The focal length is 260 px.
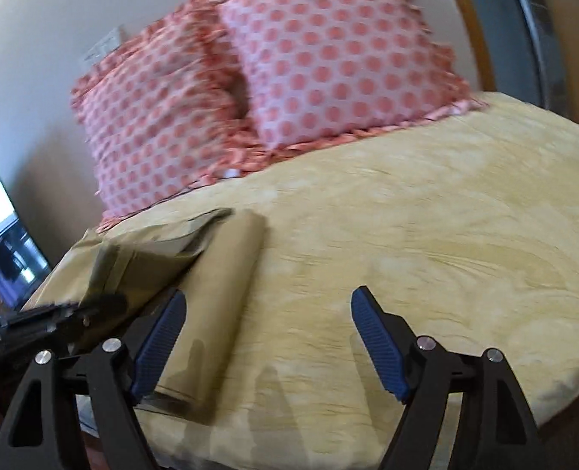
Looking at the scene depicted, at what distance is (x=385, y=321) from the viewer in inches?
3.44

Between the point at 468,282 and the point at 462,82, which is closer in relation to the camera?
the point at 468,282

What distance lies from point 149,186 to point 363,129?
1.532 feet

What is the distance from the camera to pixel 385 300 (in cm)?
14.6

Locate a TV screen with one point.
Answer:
(1, 219)

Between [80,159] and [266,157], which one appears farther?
[80,159]

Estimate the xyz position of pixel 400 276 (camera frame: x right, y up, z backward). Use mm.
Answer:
(70, -26, -155)

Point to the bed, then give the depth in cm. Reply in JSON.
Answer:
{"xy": [356, 216], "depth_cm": 22.8}

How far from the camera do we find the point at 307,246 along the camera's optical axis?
8.63 inches

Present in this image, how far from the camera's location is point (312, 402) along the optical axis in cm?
10.9

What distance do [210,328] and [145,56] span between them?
0.63 m

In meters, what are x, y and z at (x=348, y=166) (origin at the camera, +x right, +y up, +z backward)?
(0.077, 0.086, -0.325)

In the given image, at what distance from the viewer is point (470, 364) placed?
6.6cm

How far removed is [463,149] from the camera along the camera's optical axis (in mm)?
254

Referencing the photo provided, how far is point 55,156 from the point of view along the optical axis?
64.9cm

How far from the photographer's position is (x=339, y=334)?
13.6cm

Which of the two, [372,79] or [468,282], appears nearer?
[468,282]

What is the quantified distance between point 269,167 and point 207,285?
30.4 cm

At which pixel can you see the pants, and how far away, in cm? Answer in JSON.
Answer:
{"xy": [211, 300], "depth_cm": 16.6}

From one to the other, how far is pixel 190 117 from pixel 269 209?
1.103 ft
